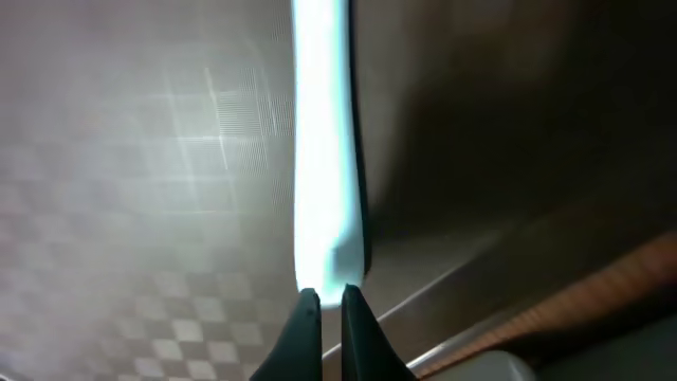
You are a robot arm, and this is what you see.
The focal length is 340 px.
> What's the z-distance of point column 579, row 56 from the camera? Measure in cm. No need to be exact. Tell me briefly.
From the lens, point column 579, row 56 is about 8cm away.
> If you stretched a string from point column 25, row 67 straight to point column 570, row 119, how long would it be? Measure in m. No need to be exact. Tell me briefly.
The actual distance between point column 25, row 67 and point column 570, row 119 is close to 0.15m.
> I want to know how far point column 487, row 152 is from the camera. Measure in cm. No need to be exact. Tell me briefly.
Point column 487, row 152 sits 9cm from the camera.
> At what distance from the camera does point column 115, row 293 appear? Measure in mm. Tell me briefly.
The camera sees point column 115, row 293 at a depth of 133mm.
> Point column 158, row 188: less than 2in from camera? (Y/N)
N
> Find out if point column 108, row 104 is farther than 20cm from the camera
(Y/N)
N
